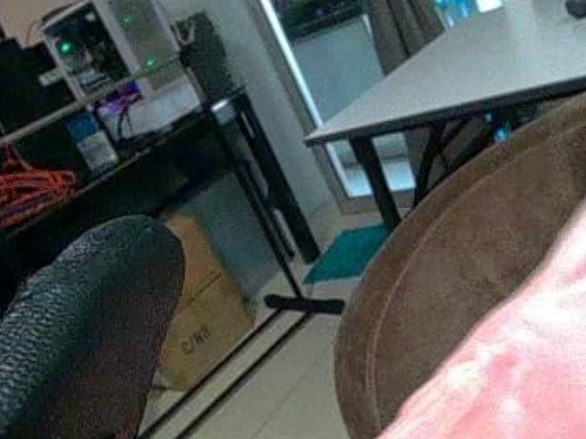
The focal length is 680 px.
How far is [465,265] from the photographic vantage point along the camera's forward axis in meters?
0.718

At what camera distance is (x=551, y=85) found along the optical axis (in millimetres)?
817

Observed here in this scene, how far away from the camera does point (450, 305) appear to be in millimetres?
714

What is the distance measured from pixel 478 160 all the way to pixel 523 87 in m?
0.145

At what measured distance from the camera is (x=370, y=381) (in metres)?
0.723

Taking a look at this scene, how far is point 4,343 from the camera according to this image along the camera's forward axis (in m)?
0.068

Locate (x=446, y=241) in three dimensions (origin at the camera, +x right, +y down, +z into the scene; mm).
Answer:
(168, 24, 731)

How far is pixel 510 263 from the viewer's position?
27.91 inches

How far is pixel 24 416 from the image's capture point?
6.3cm

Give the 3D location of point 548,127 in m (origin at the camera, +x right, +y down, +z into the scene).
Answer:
(0.286, -0.104, 0.740)

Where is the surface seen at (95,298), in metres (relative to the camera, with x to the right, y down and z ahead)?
(-0.022, 0.009, 0.076)

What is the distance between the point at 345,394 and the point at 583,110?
1.334ft

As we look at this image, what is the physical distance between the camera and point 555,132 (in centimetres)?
73.0

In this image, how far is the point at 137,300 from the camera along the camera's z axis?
85mm
